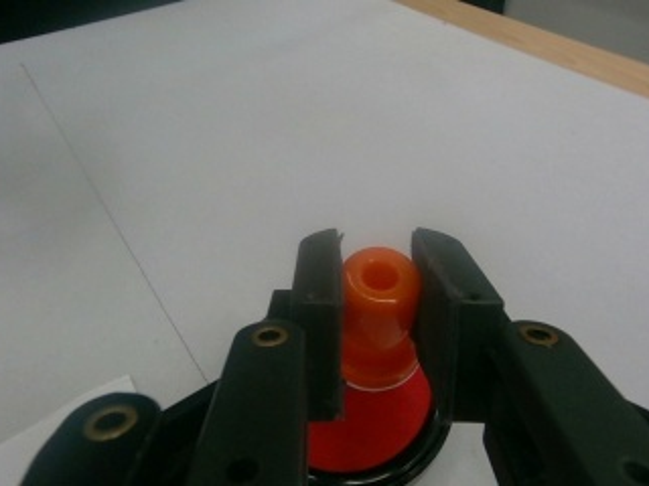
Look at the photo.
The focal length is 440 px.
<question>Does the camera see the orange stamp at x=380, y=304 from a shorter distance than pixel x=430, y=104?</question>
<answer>Yes</answer>
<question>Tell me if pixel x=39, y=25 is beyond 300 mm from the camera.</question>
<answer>Yes</answer>
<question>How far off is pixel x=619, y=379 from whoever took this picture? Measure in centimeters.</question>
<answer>14.3 cm</answer>
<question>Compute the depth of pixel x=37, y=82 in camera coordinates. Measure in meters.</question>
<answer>0.311 m</answer>
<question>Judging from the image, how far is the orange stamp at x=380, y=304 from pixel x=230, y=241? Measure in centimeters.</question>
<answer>12.7 cm</answer>
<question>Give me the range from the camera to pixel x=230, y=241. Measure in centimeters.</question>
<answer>19.7 cm</answer>
